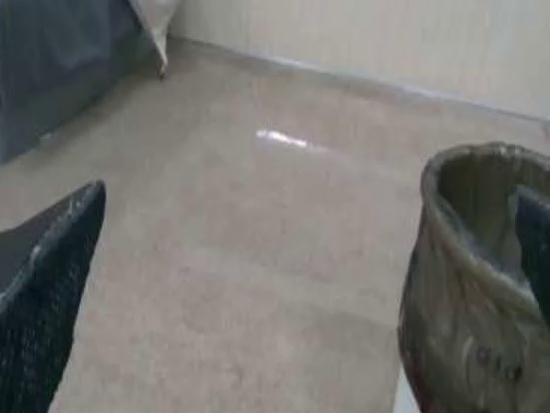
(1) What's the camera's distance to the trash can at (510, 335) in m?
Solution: 0.397
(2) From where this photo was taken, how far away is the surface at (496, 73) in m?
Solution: 1.426
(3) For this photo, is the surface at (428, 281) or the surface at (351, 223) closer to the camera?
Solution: surface at (428, 281)
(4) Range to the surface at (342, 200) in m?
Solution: 0.980
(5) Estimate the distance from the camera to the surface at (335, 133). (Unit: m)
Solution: 1.193
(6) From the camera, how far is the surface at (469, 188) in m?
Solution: 0.561
